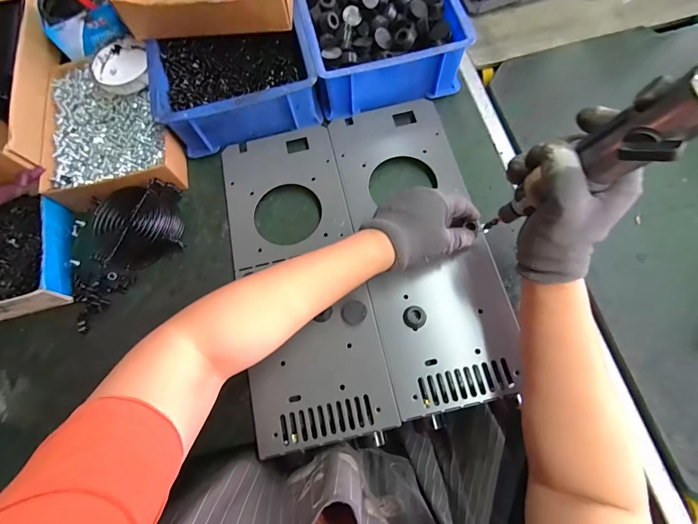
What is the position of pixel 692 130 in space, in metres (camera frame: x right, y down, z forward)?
(0.187, -0.072, 0.189)

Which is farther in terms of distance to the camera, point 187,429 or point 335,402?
point 335,402

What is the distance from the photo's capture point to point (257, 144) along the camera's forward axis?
1.576 ft

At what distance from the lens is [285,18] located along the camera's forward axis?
0.432m

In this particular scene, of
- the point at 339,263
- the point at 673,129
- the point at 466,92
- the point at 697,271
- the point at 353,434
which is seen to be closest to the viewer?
the point at 673,129

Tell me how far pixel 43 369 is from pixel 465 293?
50.3cm

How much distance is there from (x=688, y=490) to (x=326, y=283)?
1.302ft

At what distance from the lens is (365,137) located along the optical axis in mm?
472

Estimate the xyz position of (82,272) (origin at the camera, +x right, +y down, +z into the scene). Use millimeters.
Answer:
(-342, 13, 445)

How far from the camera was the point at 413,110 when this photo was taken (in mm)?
481

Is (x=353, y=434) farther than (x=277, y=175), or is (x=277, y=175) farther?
(x=277, y=175)

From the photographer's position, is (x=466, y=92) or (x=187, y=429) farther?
(x=466, y=92)

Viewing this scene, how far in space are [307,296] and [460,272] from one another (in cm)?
19.0

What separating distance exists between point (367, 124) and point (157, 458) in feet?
1.418

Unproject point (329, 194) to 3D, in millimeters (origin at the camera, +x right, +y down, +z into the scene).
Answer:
(-25, -86, 445)

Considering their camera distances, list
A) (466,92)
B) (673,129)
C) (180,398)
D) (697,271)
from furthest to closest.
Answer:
(466,92), (697,271), (180,398), (673,129)

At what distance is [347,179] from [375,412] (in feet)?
0.917

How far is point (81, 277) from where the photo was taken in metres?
0.443

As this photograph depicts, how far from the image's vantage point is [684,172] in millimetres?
432

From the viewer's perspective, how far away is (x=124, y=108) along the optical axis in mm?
489

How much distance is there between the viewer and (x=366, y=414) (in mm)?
361

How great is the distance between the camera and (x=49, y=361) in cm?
41.3

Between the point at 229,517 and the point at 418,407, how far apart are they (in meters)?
0.195
